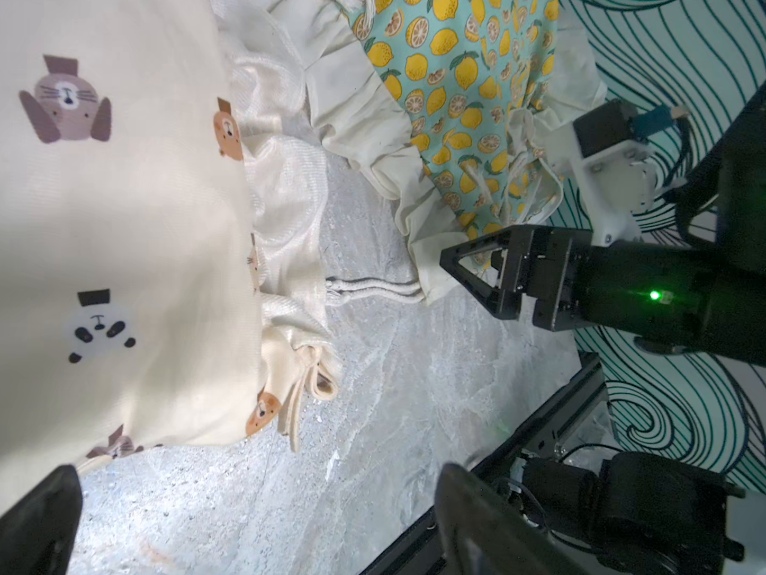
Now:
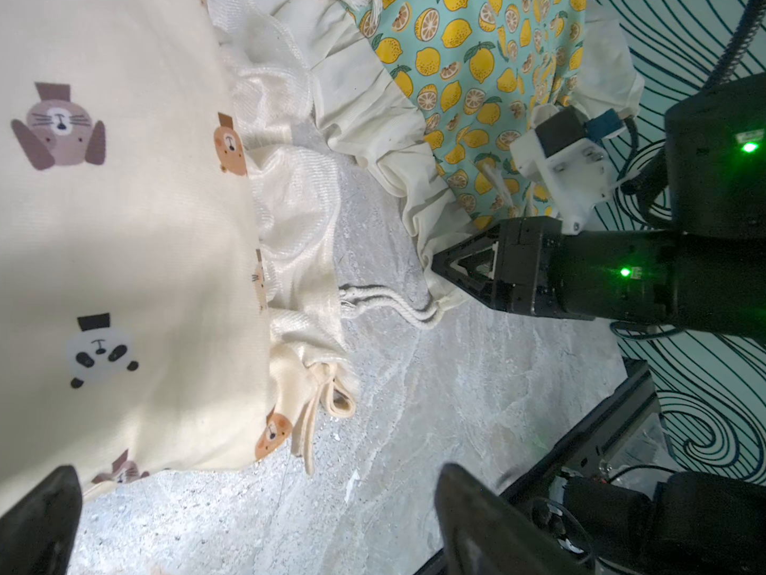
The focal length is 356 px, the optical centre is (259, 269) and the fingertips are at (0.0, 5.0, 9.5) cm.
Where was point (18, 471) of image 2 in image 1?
[17, 444]
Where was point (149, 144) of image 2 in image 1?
[153, 124]
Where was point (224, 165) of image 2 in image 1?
[223, 149]
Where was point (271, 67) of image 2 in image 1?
[266, 58]
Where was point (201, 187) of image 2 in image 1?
[201, 169]
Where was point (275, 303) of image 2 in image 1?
[264, 289]
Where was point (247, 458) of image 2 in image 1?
[238, 434]
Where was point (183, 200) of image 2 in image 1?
[184, 181]
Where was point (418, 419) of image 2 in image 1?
[394, 403]
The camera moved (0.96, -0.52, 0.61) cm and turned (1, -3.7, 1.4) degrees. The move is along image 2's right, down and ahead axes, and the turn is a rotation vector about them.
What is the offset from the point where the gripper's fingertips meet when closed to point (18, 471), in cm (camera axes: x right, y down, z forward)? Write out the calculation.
Match in image 1: (17, 444)
Lens distortion: small
With the camera's turn undone = (17, 444) rotated by (-1, 3.7, -1.4) degrees = (52, 450)
Shift in x = 52 - 18 = 34 px
Pixels from centre = 52 - 259 = -207 px
Depth = (focal length * move right - pixels from centre * move ahead) / shift = (356 * 0.96 - (-207) * 0.61) / 34 = (341.76 - (-126.27)) / 34 = 468.03 / 34 = 13.8 cm
Right of the camera ~ -9.4 cm
Down from the camera ~ 7.3 cm
From the fingertips = (right, down, depth) - fingertips = (-9.4, 7.3, 13.8) - (0.0, 5.0, 9.5) = (-9.4, 2.3, 4.3) cm
Between the fingers? no
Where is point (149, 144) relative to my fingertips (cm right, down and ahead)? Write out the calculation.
Match in image 1: (153, 124)
Lens distortion: small
With the camera's turn undone = (153, 124) rotated by (-1, 3.7, -1.4) degrees = (175, 136)
Shift in x = 175 - 149 = 26 px
Pixels from centre = 175 - 259 = -84 px
Depth = (focal length * move right - pixels from centre * move ahead) / shift = (356 * 0.96 - (-84) * 0.61) / 26 = (341.76 - (-51.24)) / 26 = 393 / 26 = 15.1 cm
Right of the camera ~ -4.7 cm
Down from the camera ~ -5.0 cm
From the fingertips = (right, down, depth) - fingertips = (-4.7, -5.0, 15.1) - (0.0, 5.0, 9.5) = (-4.7, -10.0, 5.6) cm
Between the fingers? no
